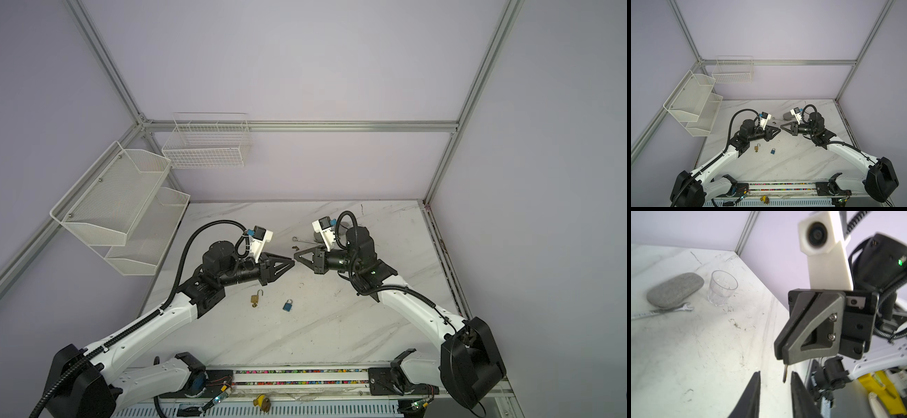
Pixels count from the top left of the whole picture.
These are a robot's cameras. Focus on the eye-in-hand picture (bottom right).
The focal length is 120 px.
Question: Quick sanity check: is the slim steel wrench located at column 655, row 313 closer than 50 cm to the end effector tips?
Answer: yes

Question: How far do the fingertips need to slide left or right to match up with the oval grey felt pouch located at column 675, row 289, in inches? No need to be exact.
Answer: left: 11 in

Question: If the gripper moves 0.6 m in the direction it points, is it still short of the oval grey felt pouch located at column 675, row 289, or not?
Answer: no

